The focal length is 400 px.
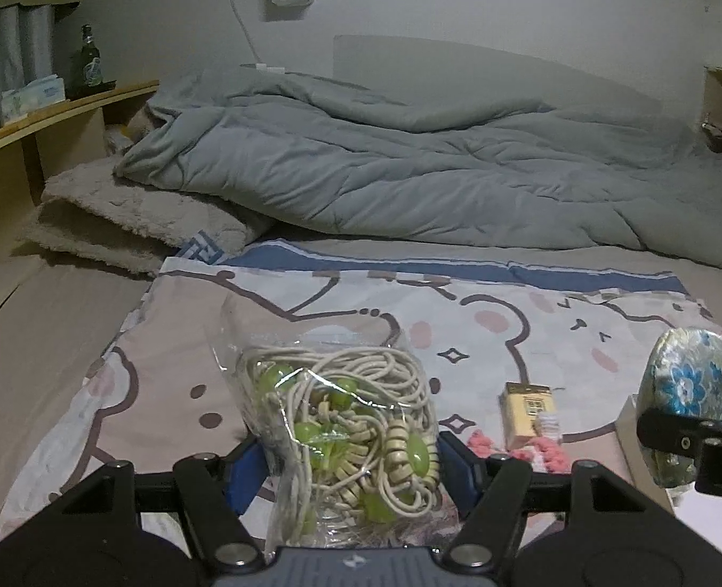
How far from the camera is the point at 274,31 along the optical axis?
3.267ft

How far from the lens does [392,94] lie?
1.107 meters

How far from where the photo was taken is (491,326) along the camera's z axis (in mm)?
502

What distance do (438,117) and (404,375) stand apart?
0.980m

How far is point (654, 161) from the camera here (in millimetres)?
902

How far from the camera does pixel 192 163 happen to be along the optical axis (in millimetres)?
613

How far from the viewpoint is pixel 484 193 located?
0.741 m

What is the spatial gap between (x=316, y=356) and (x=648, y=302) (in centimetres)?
66.0

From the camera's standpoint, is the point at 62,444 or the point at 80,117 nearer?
the point at 62,444

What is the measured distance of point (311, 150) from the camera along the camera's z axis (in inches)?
28.58

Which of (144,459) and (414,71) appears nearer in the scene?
(144,459)

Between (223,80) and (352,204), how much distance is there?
1.613 feet

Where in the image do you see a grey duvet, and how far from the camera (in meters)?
(434, 181), 0.750 meters

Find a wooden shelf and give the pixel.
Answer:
[8, 138]

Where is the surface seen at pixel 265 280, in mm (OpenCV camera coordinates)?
(-134, -20, 553)

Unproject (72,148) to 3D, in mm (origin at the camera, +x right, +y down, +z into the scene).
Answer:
(-757, -418, 806)

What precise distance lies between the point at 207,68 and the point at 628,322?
1065 millimetres

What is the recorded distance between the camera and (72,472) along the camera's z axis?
278 mm

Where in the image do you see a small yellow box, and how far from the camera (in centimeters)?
(525, 410), 35.4 centimeters

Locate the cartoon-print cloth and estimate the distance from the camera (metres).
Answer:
(168, 362), 0.427 metres

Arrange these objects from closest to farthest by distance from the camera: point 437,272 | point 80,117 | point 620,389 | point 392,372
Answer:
point 392,372 → point 620,389 → point 437,272 → point 80,117
